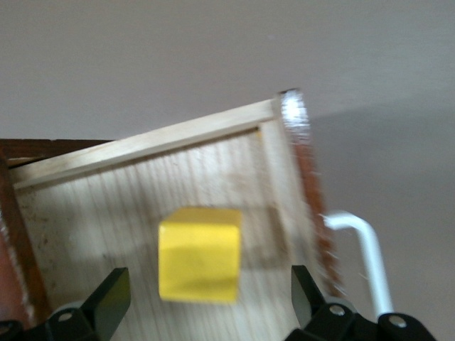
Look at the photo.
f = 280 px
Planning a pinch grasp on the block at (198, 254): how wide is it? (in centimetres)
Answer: 4.7 centimetres
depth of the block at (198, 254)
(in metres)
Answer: 0.153 metres
